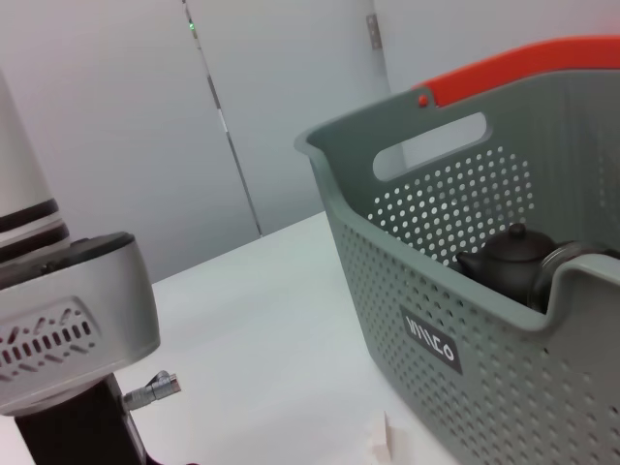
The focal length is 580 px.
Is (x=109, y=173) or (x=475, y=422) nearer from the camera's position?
(x=475, y=422)

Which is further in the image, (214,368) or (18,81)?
(18,81)

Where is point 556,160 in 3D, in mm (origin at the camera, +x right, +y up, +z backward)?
(205, 65, -505)

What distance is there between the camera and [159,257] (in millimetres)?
823

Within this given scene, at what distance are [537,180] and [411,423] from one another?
0.24 m

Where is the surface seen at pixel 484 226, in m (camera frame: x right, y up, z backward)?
(0.148, 0.009, -0.516)

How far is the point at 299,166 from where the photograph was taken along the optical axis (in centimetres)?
84.2

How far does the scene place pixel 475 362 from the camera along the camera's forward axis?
0.28 metres

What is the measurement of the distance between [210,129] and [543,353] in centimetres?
63.2

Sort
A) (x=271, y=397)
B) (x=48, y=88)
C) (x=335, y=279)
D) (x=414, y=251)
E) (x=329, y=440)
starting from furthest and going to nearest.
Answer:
(x=48, y=88), (x=335, y=279), (x=271, y=397), (x=329, y=440), (x=414, y=251)

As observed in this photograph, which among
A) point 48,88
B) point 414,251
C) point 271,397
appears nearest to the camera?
point 414,251

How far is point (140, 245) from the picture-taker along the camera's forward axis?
0.81 m

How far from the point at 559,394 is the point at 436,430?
15.2 cm

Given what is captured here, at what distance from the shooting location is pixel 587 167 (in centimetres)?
49.7

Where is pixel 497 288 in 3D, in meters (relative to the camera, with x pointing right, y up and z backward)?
(0.144, -0.042, -0.469)

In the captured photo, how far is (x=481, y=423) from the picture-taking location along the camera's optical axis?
0.30 metres

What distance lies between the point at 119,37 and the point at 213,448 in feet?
1.68

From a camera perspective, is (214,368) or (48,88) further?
(48,88)

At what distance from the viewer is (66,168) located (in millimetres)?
748

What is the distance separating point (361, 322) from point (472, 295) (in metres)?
0.21

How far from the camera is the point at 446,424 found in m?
0.34

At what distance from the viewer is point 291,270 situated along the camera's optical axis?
26.06 inches

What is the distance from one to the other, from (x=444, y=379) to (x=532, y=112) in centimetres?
26.7
